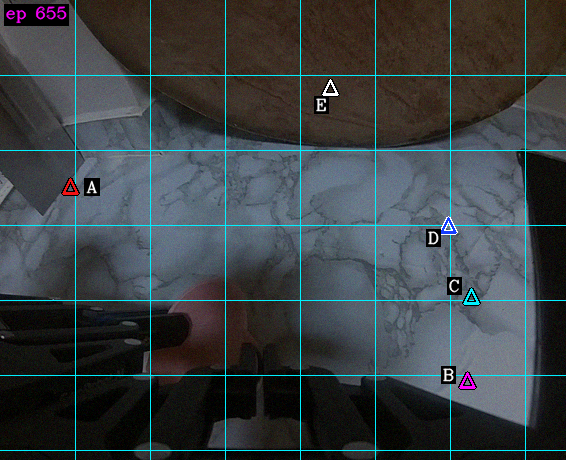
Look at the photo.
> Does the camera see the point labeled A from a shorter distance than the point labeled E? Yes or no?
no
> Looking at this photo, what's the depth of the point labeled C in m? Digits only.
0.202
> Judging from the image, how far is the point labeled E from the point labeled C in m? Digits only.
0.180
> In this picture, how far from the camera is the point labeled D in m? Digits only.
0.237
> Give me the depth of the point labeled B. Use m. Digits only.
0.170
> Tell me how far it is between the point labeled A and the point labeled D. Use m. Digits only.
0.393
